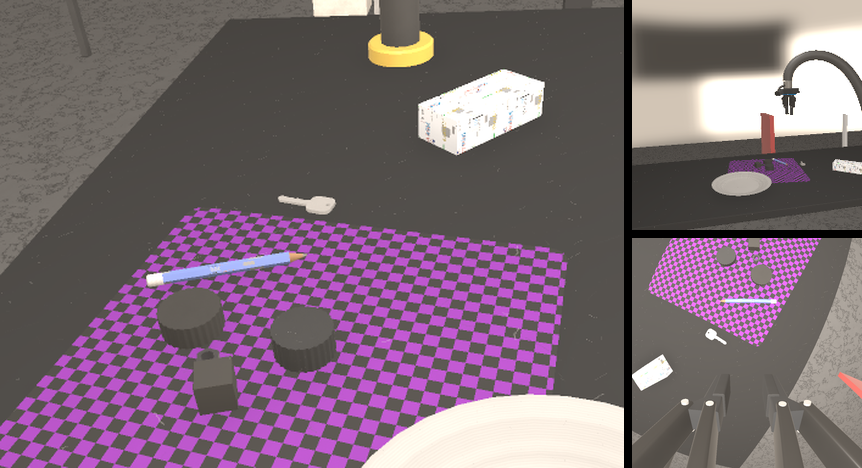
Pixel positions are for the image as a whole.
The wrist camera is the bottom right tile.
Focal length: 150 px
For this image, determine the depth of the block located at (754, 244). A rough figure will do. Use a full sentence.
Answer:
The block located at (754, 244) has a depth from the camera of 29 cm.
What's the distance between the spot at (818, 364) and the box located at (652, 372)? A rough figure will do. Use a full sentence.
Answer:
The spot at (818, 364) and the box located at (652, 372) are 127 cm apart.
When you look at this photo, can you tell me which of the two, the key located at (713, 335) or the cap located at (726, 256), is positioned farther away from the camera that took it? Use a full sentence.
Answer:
In this photo, of the key located at (713, 335) and the cap located at (726, 256), the more distant one is the key.
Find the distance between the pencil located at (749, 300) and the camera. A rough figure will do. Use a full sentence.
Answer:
The pencil located at (749, 300) appears at a camera distance of 35 cm.
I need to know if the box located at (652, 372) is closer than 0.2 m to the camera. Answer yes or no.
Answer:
No
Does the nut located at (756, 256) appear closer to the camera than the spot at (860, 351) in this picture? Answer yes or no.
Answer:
Yes
